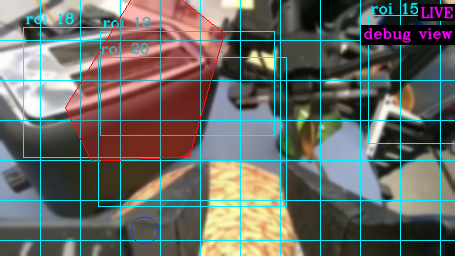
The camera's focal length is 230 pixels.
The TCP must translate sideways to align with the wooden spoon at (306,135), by 3.2 inches to the right.
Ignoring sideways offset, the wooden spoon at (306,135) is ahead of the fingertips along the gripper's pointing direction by 6.2 inches.
